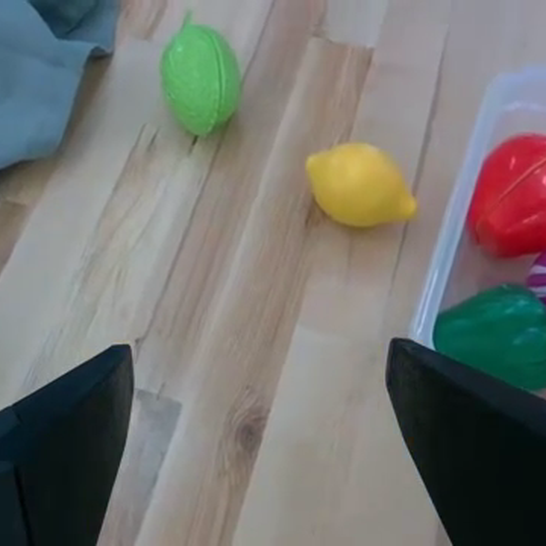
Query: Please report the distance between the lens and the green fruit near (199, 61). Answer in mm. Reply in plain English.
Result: Along the camera's viewing axis, the green fruit near (199, 61) is 283mm out.
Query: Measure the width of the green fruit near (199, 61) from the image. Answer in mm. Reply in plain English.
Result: In reality, the green fruit near (199, 61) is 55mm wide.
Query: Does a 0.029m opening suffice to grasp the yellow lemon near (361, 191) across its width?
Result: no
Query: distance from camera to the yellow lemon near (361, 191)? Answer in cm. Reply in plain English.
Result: From where the picture was taken, the yellow lemon near (361, 191) is about 25.0cm away.
